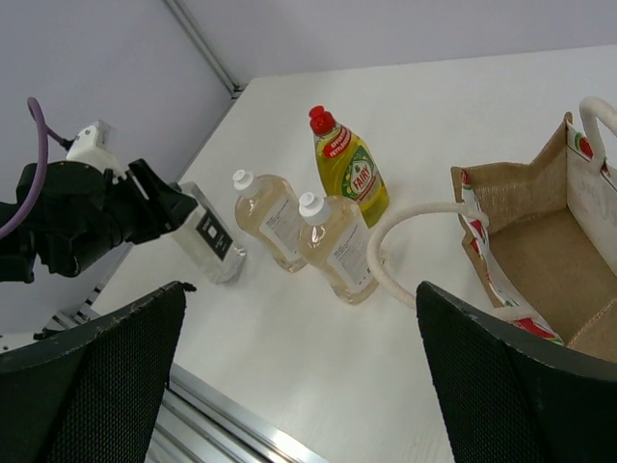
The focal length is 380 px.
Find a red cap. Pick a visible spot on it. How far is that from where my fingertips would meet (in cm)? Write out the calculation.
Where the fingertips would meet: pixel (298, 286), depth ≈ 14.9 cm
Red cap: pixel (322, 121), depth ≈ 45.3 cm
Forward = object depth - fingertip depth = 45.3 - 14.9 = 30.4 cm
Right of the fingertips ≈ 2.1 cm
Down from the fingertips ≈ -15.7 cm
Straight-line distance = √(forward² + right² + down²) = √(30.4² + 2.1² + (-15.7)²) = 34.3 cm
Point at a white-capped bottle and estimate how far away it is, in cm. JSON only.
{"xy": [335, 231], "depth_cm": 42.2}
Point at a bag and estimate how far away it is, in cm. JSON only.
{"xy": [543, 253], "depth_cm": 44.1}
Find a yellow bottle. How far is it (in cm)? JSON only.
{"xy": [350, 174], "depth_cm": 51.0}
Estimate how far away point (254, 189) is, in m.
0.487
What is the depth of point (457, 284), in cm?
47.3
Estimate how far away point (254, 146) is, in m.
0.838
